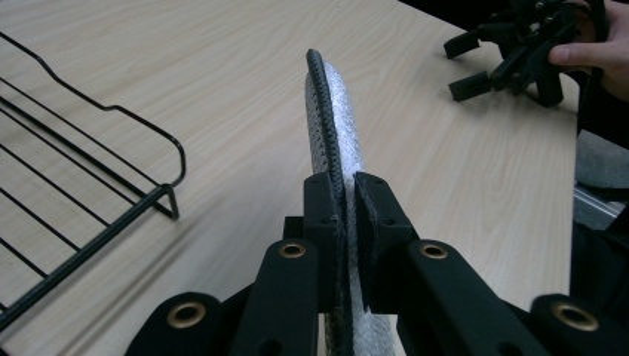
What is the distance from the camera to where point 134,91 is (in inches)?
11.53

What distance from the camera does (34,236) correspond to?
20.0cm

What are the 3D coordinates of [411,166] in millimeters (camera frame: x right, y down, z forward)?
(90, -11, 299)

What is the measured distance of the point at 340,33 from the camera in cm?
42.8

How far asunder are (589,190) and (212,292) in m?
1.76

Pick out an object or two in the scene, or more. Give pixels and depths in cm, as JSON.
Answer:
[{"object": "white slipper sole", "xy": [336, 123], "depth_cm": 13.3}]

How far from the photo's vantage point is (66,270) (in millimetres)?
152

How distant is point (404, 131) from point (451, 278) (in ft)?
0.93

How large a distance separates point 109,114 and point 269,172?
0.477ft

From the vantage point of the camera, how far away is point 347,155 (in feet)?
0.41

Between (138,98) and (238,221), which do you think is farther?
(138,98)

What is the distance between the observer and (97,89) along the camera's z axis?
0.29 m

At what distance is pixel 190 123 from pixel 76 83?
11.1 cm

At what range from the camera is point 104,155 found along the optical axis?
0.24 meters

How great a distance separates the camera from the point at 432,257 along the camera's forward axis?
0.07 meters

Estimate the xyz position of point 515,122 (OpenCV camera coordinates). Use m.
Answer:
(0.235, -0.066, 0.375)

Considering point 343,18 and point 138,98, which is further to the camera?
point 343,18
